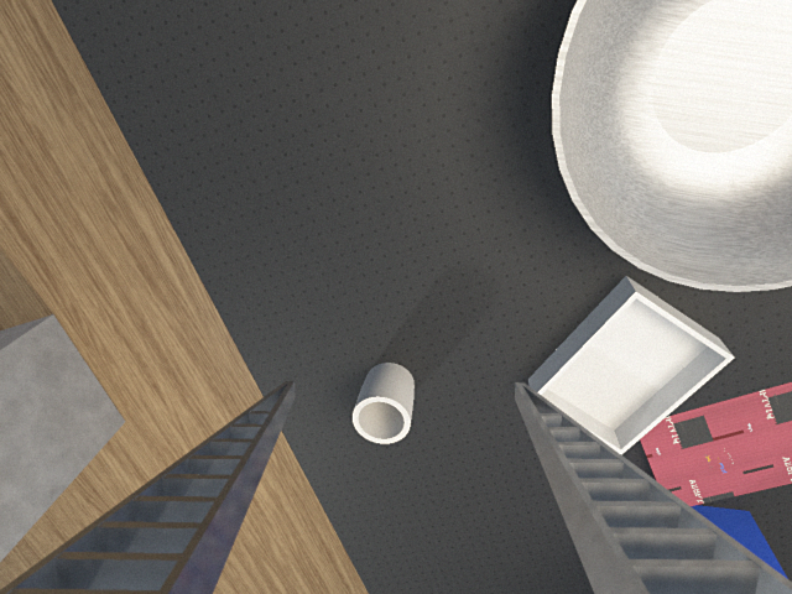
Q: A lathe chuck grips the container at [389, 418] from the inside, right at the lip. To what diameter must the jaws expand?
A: 28 mm
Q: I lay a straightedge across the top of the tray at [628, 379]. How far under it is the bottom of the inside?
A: 19 mm
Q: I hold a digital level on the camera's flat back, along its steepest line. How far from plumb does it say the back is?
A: 63 deg
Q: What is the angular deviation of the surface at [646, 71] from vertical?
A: 82 deg
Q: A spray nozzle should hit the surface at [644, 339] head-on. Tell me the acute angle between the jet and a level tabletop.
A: 90 deg
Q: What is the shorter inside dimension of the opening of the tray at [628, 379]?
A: 64 mm
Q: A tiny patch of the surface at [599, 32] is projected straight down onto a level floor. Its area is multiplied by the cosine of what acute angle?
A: 45 deg
